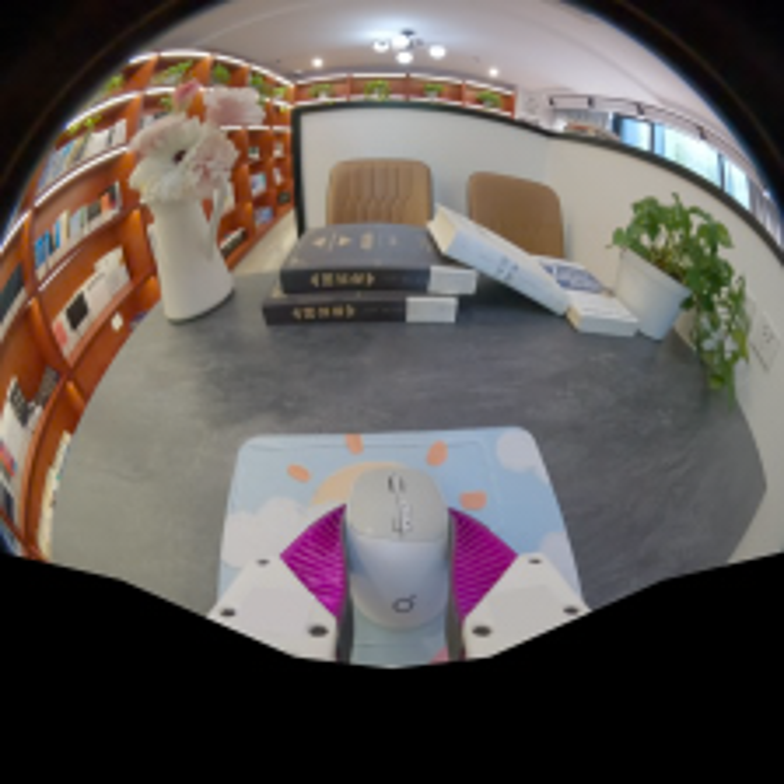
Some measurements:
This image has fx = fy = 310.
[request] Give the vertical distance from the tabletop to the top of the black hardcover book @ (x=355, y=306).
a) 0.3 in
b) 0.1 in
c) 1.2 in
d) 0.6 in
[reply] c
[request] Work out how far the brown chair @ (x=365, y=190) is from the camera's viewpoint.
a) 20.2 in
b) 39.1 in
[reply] b
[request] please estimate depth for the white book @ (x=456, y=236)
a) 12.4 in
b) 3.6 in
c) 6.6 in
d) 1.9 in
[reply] a
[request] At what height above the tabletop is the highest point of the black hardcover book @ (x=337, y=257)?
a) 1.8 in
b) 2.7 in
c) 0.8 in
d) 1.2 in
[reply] b
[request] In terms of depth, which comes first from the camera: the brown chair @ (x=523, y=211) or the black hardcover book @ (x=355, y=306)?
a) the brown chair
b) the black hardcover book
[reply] b
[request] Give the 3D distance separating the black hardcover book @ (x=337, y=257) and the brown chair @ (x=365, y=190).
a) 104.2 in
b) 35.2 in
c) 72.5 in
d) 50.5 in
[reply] b
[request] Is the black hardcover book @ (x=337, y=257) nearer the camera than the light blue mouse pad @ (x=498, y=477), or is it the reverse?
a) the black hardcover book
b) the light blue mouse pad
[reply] b
